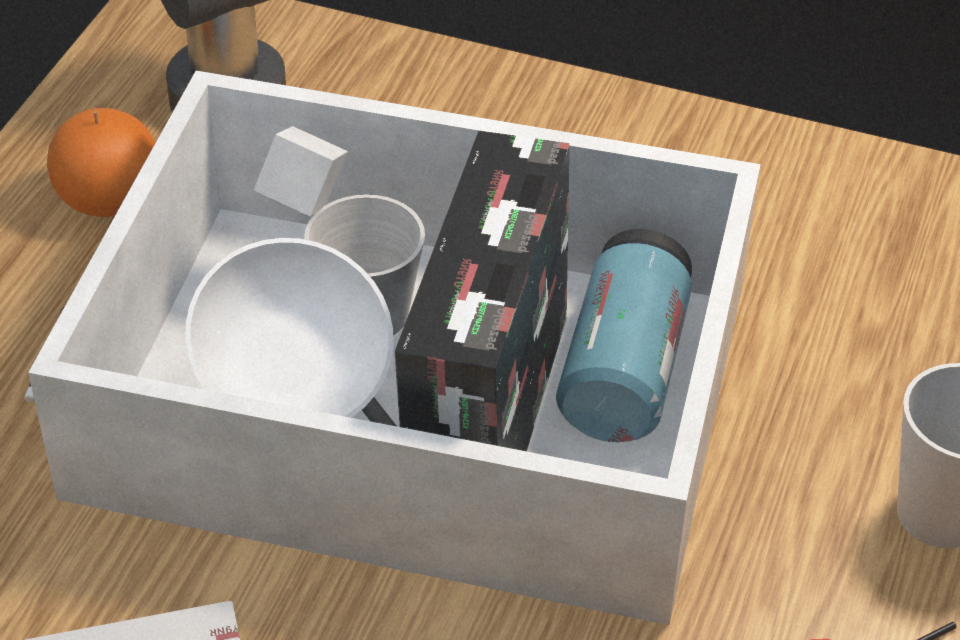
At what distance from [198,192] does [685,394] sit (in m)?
0.373

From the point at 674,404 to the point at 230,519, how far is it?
310 millimetres

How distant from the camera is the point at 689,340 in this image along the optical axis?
137.4cm

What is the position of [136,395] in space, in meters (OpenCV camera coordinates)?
(-0.205, 0.045, 1.176)

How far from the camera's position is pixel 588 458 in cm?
129.7

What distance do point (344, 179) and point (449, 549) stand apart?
0.325 metres

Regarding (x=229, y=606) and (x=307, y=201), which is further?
(x=307, y=201)

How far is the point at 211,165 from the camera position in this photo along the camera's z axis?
142.2 centimetres

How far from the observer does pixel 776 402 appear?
1.338 metres

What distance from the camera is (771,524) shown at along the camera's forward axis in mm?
1264

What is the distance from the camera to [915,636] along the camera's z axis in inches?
47.43

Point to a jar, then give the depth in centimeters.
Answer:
(626, 337), 127.9 centimeters

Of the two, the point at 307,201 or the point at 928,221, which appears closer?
the point at 307,201

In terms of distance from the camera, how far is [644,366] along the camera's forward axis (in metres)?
1.268

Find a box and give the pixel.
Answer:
(490, 297)

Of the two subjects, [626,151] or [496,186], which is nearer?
[496,186]

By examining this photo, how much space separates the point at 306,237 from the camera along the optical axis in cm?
133.3

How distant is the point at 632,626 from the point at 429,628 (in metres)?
0.124

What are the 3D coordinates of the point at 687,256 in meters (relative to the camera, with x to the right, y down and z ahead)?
(0.143, -0.044, 1.360)
